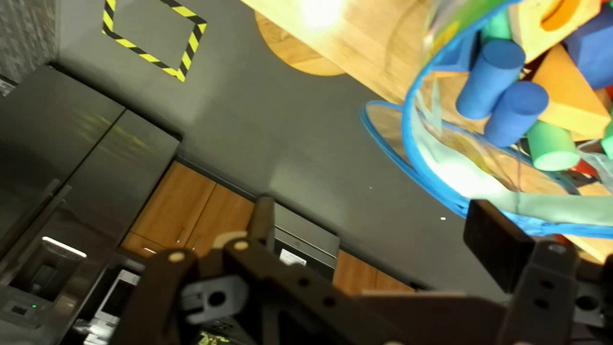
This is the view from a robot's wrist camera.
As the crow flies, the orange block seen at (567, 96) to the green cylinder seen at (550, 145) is 0.05 metres.
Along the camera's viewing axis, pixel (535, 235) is 0.35 metres out.
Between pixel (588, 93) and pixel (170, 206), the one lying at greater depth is pixel (170, 206).
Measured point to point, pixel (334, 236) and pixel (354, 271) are 0.33 metres apart.
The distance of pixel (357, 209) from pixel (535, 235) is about 2.28 metres.
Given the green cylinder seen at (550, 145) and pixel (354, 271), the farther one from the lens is pixel (354, 271).
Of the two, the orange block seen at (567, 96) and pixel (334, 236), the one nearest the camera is the orange block seen at (567, 96).
